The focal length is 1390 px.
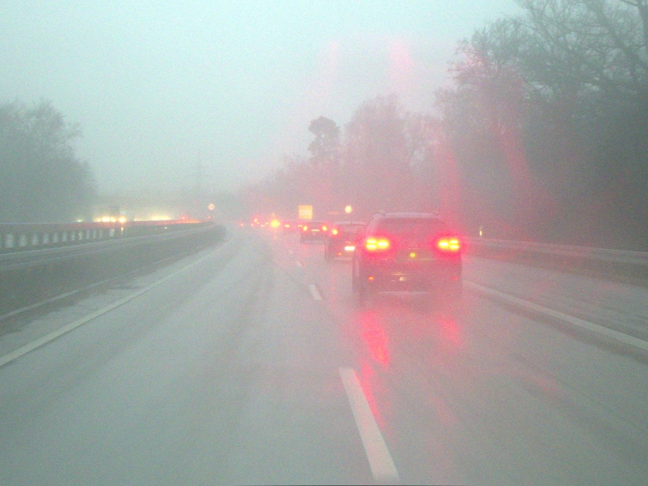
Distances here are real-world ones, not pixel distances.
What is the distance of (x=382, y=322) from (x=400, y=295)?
557 mm

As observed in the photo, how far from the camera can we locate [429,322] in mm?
23397

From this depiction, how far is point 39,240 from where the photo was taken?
28.3 m

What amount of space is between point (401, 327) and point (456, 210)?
2158mm

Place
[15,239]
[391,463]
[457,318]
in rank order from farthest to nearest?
[15,239] → [457,318] → [391,463]

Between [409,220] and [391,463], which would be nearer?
[391,463]

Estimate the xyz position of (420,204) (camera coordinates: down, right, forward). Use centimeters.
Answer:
(-64, 163, 2348)

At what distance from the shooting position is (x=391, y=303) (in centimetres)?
2340

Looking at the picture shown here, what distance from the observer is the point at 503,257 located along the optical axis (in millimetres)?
23378

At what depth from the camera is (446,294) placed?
23388 millimetres

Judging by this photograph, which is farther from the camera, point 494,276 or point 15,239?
point 15,239

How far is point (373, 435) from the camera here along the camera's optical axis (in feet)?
32.5

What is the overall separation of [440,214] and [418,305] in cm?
158

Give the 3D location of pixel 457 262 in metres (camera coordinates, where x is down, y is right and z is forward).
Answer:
(0.33, 2.25, 23.40)

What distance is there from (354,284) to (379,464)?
48.7 feet

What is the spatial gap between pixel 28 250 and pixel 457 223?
8731mm

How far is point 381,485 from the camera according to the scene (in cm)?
806

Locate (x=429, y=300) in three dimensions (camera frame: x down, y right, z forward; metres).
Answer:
(0.96, 1.78, 23.39)

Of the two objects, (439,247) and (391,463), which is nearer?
(391,463)

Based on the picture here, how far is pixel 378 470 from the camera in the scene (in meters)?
8.44

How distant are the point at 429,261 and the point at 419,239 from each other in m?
0.41

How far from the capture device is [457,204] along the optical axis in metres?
23.4

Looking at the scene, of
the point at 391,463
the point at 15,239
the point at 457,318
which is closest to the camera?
the point at 391,463
